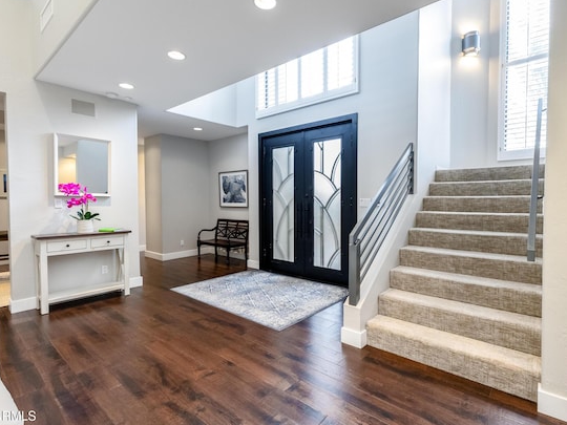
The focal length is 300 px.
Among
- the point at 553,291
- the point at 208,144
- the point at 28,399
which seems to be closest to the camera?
the point at 553,291

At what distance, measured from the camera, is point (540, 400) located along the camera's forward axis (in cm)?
172

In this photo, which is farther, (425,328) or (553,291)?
(425,328)

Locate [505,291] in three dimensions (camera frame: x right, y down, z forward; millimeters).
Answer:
(1710, 606, 2273)

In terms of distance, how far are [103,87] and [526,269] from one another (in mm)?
4847

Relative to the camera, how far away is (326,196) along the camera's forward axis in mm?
4613

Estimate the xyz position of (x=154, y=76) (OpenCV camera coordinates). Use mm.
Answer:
(-1435, -1529, 3481)

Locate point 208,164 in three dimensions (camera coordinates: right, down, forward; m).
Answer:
(-1.76, -1.14, 7.29)

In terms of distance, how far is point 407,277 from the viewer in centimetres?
281

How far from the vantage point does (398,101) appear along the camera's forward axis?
12.4 ft

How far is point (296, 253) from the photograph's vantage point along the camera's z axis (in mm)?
4991

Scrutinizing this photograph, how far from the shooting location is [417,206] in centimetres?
351

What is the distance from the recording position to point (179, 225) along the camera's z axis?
6.79 meters

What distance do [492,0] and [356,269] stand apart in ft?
15.0

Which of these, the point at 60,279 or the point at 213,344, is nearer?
the point at 213,344

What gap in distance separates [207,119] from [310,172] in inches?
82.6

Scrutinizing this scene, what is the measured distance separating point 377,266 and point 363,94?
8.23 feet

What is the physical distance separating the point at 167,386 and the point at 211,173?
5.62 meters

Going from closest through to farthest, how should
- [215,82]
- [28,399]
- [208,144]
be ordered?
1. [28,399]
2. [215,82]
3. [208,144]

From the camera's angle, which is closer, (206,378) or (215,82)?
(206,378)

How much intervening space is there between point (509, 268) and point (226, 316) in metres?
2.71

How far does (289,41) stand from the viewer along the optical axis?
2659 millimetres

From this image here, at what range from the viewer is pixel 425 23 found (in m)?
3.72
